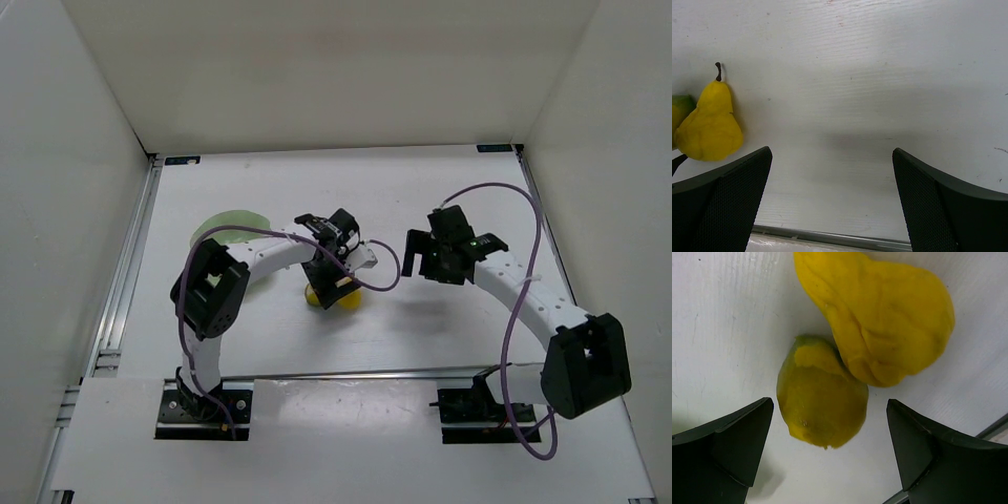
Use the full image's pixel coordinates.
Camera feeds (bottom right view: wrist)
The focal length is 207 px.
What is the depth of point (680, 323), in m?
0.142
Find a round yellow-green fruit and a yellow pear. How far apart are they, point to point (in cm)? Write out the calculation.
Round yellow-green fruit: at (821, 401), depth ≈ 11.9 cm
Yellow pear: at (882, 315), depth ≈ 8.6 cm
Gap in the image plane ≈ 4.8 cm
Depth gap = 11.9 - 8.6 = 3.3 cm
Total distance = sqrt(gap in the image plane^2 + depth gap^2) = sqrt(4.8^2 + 3.3^2) = 5.8 cm
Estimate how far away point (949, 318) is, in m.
0.090
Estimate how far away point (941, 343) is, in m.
0.091
